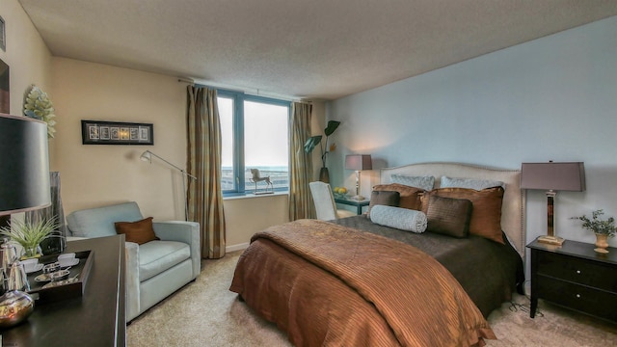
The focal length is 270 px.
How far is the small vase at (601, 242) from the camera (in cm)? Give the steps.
Edges: (601, 233), (601, 253)
Physical size ~ 15.4 cm
Size in the image = 253 - 233 = 20 px
Distance from the camera = focal length * physical size / size in the image = 270 * 15.4 / 20 = 207.9 cm
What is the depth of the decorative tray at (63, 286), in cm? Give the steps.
Edges: (27, 276), (93, 264)
Physical size ~ 24.6 cm
Size in the image = sqrt((93 - 27)**2 + (276 - 264)**2) = 67 px
Distance from the camera = focal length * physical size / size in the image = 270 * 24.6 / 67 = 99.1 cm
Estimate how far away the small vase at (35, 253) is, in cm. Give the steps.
Edges: (20, 257), (42, 253)
Physical size ~ 11.0 cm
Size in the image = sqrt((42 - 20)**2 + (257 - 253)**2) = 22 px
Distance from the camera = focal length * physical size / size in the image = 270 * 11.0 / 22 = 135.0 cm
